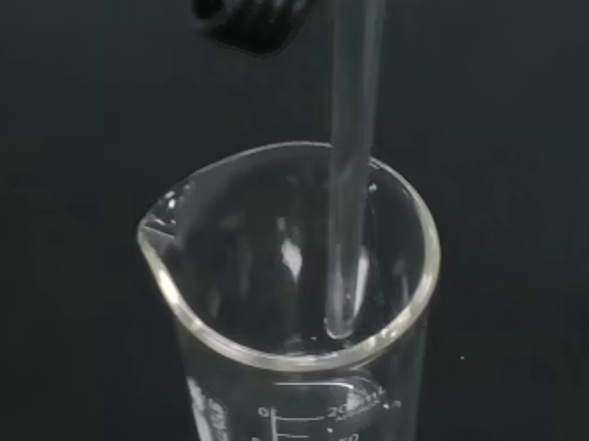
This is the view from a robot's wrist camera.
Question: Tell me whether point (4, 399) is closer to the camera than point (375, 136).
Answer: yes

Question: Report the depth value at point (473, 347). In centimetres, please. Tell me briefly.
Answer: Point (473, 347) sits 35.2 centimeters from the camera.

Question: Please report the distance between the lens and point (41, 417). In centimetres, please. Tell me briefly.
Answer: The camera is separated from point (41, 417) by 34.0 centimeters.

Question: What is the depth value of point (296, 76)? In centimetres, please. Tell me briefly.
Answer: The distance between the lens and point (296, 76) is 43.9 centimeters.

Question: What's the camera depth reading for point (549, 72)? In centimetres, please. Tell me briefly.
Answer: Along the camera's viewing axis, point (549, 72) is 43.4 centimeters out.

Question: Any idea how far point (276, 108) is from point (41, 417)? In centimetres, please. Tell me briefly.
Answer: Measured in 3D, the distance from point (276, 108) to point (41, 417) is 15.7 centimeters.

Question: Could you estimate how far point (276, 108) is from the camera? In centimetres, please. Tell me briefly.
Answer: The distance from the camera to point (276, 108) is 42.7 centimeters.

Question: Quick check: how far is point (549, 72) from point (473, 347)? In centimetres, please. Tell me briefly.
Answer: The real-world distance between point (549, 72) and point (473, 347) is approximately 13.6 centimeters.

